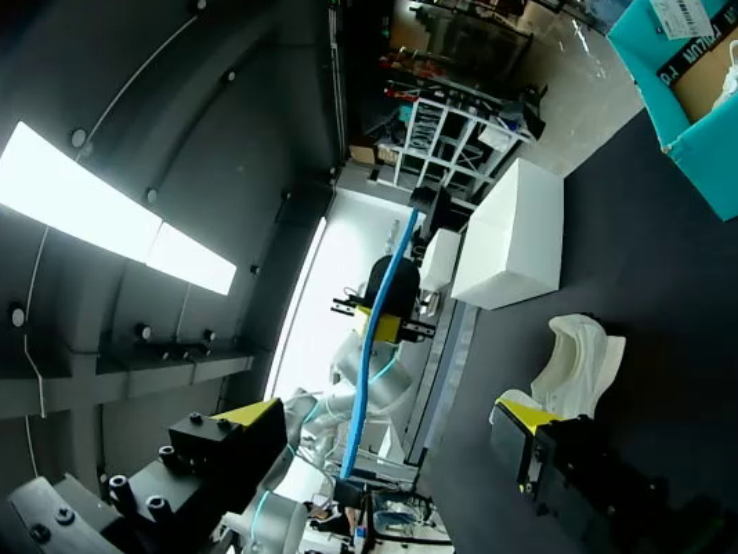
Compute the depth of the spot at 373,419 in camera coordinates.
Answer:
4.14 m
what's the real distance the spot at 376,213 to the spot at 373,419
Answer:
3.55 m
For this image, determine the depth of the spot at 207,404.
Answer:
4.06 m
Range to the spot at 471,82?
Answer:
2.75 m
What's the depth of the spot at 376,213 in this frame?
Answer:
5.24 m
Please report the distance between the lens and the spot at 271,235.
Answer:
5.14 m
